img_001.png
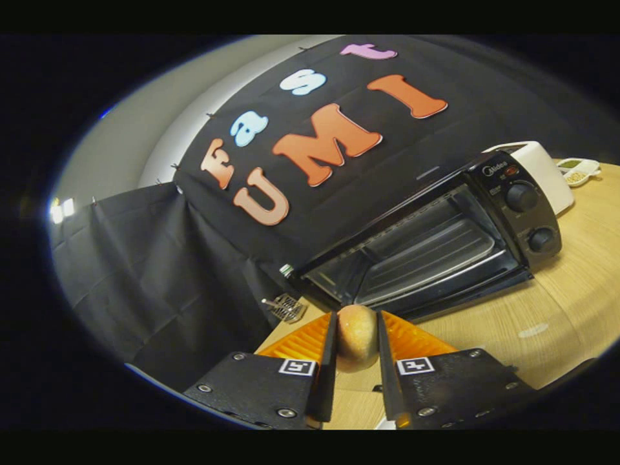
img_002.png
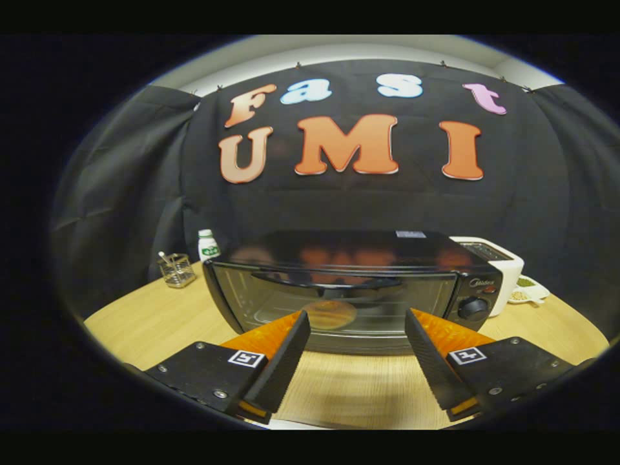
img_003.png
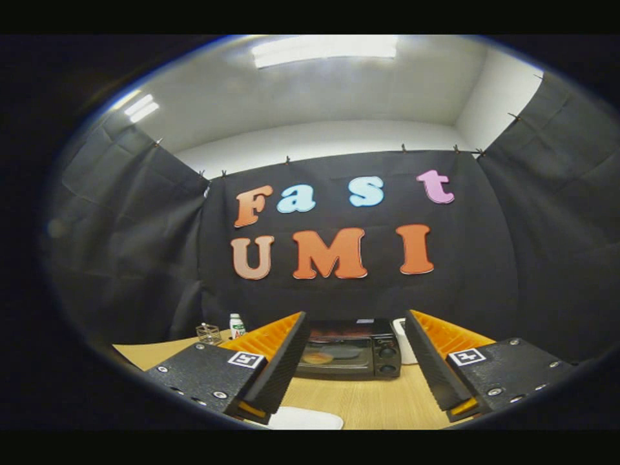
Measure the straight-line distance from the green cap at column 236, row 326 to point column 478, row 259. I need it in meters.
1.131
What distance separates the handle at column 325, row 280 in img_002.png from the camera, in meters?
0.191
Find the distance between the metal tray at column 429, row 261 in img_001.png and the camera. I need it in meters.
0.269
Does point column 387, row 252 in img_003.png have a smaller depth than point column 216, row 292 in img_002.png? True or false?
false
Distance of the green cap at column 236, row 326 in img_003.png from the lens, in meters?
0.713
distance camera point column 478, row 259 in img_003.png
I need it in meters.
0.761
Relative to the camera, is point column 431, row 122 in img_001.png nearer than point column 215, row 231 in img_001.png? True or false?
true
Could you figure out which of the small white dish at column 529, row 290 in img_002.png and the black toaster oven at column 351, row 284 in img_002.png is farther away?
small white dish
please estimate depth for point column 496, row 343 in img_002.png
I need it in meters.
0.055
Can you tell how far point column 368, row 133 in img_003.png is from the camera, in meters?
2.011
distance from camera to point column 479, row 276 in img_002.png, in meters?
0.156
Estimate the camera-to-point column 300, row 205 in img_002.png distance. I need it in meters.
0.808
